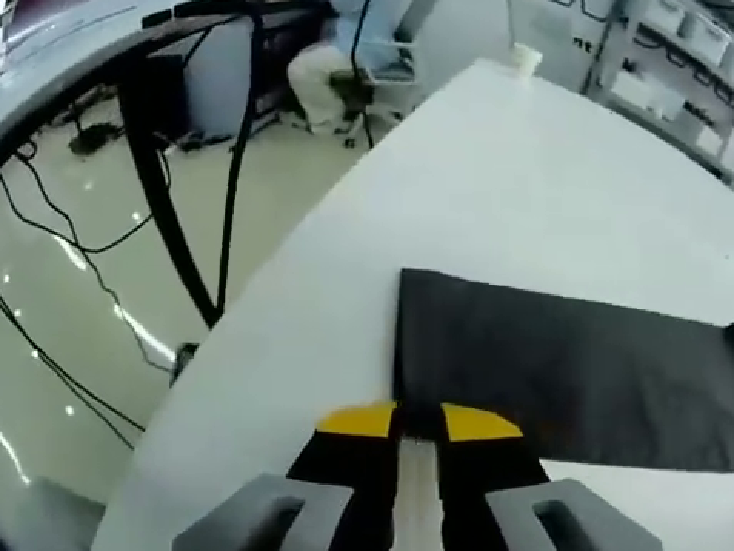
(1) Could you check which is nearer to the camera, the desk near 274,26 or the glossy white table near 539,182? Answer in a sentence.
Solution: In this photo, of the desk near 274,26 and the glossy white table near 539,182, the one closer to the camera is the glossy white table.
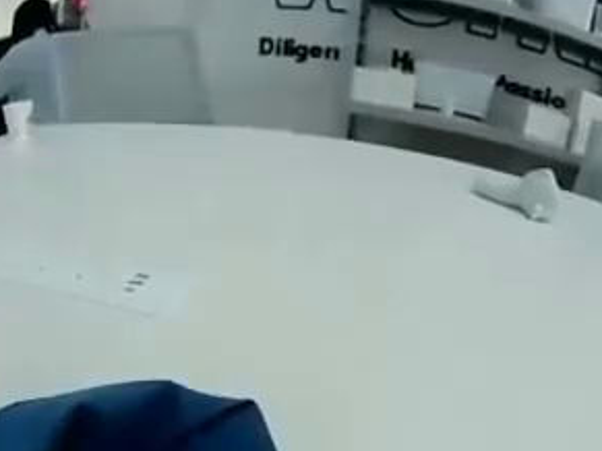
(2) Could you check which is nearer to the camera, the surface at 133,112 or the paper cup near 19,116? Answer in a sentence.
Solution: In this photo, of the surface at 133,112 and the paper cup near 19,116, the one closer to the camera is the paper cup near 19,116.
